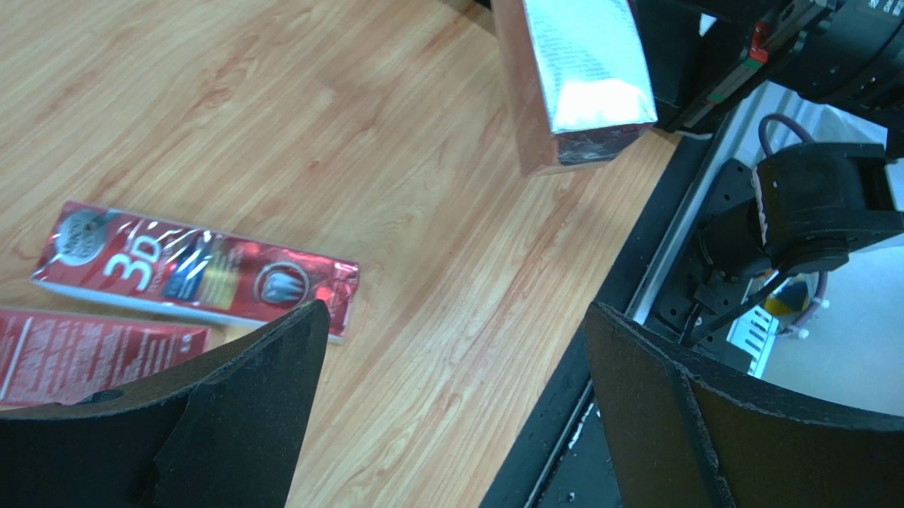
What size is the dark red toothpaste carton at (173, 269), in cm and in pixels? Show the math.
Real span: about 19.4 cm
Endpoints: (47, 243), (348, 307)
Span in pixels = sqrt((348 - 47)^2 + (307 - 243)^2) = 308 px
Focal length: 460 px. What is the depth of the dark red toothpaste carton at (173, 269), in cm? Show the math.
Depth = focal length * real span / span in pixels = 460 * 19.4 / 308 = 29.0 cm
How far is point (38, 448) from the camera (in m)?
0.047
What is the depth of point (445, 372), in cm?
35.7
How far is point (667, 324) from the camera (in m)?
0.405
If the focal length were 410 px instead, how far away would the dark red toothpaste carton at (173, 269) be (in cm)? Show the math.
Depth = focal length * real span / span in pixels = 410 * 19.4 / 308 = 25.8 cm
